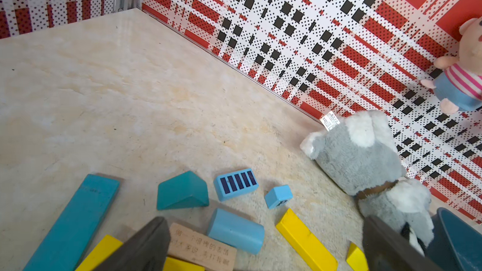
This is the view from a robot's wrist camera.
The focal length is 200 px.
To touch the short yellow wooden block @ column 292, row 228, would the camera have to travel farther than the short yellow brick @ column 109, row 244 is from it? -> yes
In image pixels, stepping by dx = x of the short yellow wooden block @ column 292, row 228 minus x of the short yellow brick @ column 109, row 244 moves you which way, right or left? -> right
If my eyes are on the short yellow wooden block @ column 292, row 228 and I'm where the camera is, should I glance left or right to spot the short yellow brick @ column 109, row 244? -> left
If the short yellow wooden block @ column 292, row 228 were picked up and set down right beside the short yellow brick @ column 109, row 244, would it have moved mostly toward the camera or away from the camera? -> toward the camera
